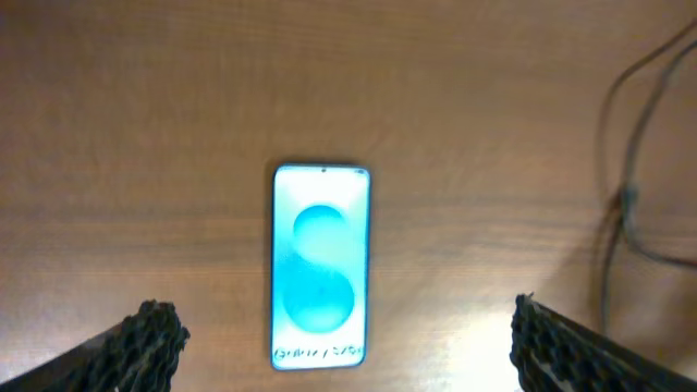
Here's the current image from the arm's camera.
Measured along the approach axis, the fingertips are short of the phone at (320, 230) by 17 centimeters.
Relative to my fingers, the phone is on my left.
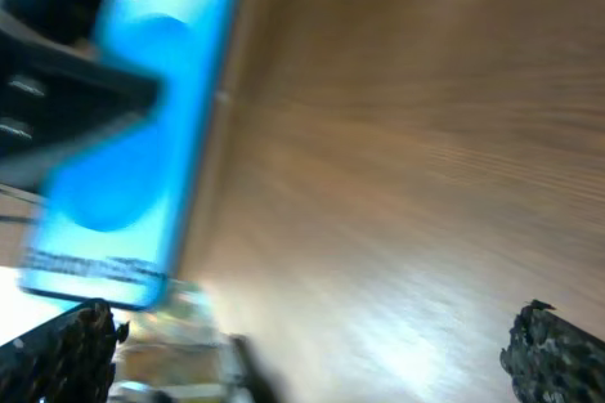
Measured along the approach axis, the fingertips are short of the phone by 7 centimeters.
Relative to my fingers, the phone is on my left.
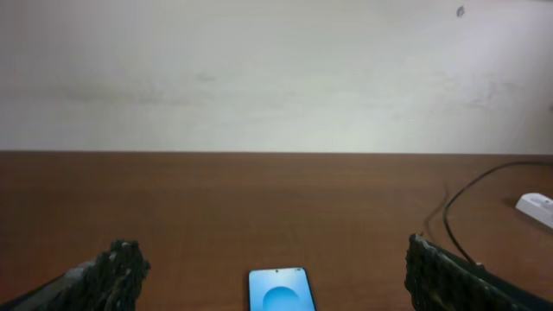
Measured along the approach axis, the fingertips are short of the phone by 17 centimeters.
